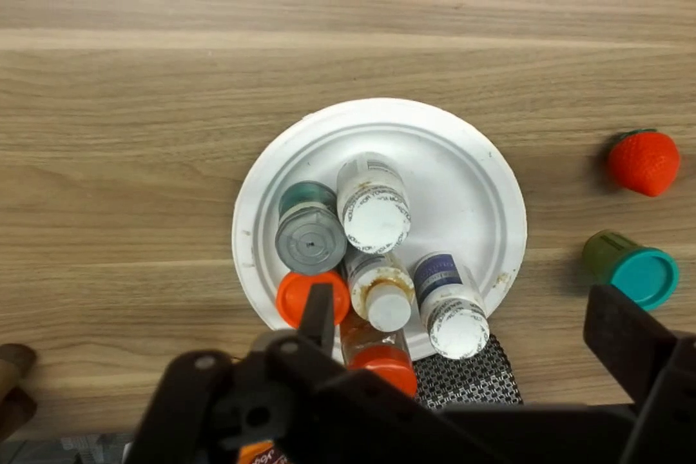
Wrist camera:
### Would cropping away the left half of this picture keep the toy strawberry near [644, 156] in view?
Yes

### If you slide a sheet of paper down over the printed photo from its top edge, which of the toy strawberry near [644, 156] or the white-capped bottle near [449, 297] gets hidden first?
The toy strawberry

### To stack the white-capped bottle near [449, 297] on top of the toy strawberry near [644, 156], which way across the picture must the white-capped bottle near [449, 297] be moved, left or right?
Right

